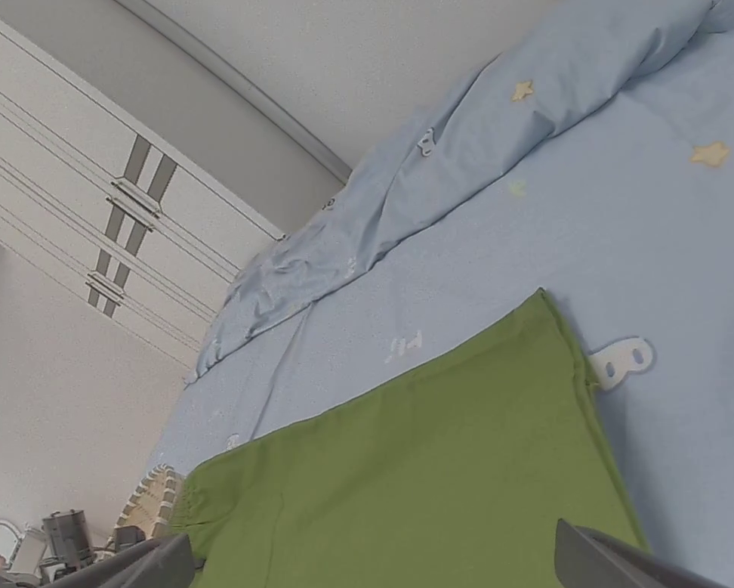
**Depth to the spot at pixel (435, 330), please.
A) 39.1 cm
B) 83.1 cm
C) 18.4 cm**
A

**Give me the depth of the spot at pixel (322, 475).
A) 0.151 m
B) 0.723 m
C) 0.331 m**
C

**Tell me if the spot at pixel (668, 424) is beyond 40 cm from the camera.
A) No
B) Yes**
A

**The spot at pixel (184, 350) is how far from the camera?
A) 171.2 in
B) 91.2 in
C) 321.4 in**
B

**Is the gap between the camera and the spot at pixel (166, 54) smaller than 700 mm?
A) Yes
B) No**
B

